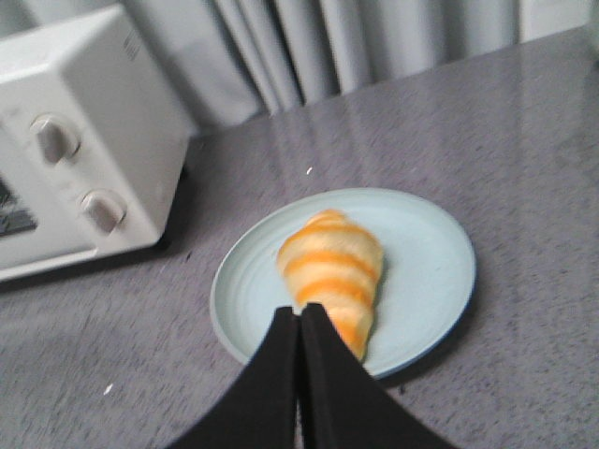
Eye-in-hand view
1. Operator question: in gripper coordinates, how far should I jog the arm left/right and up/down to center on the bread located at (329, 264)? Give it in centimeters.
The in-plane displacement from the gripper axis to the bread located at (329, 264) amounts to 2.1 cm to the right and 7.8 cm down.
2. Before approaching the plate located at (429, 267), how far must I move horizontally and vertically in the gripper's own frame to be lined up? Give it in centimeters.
Shift 10.1 cm to the right and 9.3 cm down.
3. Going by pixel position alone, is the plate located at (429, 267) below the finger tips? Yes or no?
No.
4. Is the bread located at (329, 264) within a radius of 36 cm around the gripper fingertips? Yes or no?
Yes
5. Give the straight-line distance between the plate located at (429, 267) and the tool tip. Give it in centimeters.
25.9 cm in a straight line.
